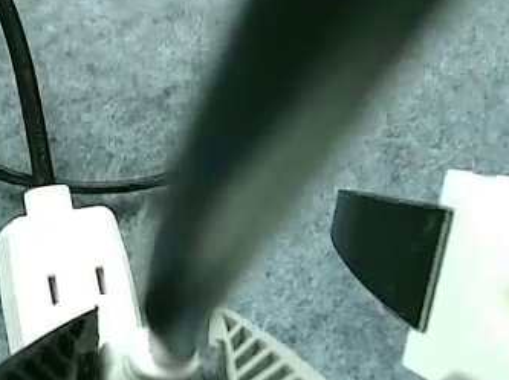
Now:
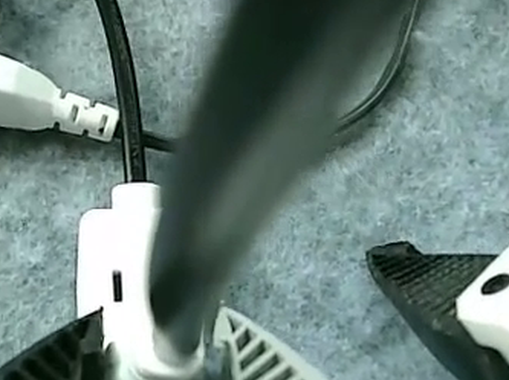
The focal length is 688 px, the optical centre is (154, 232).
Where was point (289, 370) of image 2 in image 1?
on the gripper
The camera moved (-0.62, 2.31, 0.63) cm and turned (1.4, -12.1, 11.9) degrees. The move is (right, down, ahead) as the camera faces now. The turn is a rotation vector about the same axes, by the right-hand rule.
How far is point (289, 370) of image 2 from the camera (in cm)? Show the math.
In image 1: it moves with the camera, so can't triangulate
Depth by eye ≈ 11.0 cm
